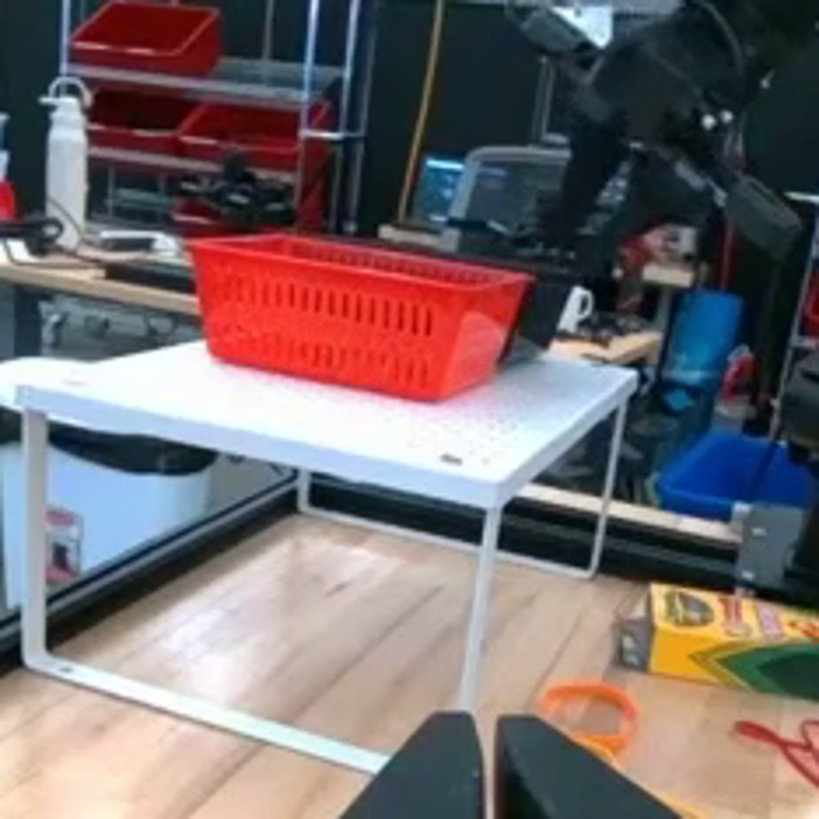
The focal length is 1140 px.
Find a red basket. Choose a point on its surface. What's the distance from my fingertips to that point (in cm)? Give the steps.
Where the fingertips would meet: pixel (492, 775), depth ~ 11.0 cm
Red basket: pixel (327, 309), depth ~ 54.7 cm
Ahead = object depth - fingertip depth = 54.7 - 11.0 = 43.7 cm
Right of the fingertips ~ -3.9 cm
Down from the fingertips ~ -14.8 cm
Total distance = sqrt(ahead**2 + right**2 + down**2) = sqrt(43.7**2 + (-3.9)**2 + (-14.8)**2) = 46.3 cm
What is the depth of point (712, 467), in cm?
217.1
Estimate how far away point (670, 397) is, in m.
3.150
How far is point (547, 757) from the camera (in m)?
0.094
